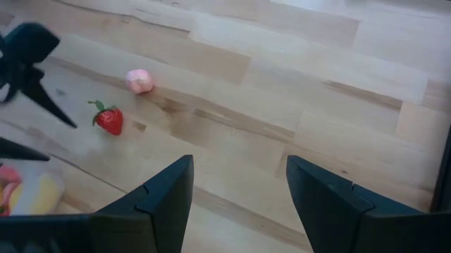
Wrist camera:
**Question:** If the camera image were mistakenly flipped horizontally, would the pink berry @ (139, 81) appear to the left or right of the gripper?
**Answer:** right

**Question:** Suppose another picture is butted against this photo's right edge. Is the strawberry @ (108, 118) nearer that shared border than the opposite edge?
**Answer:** no

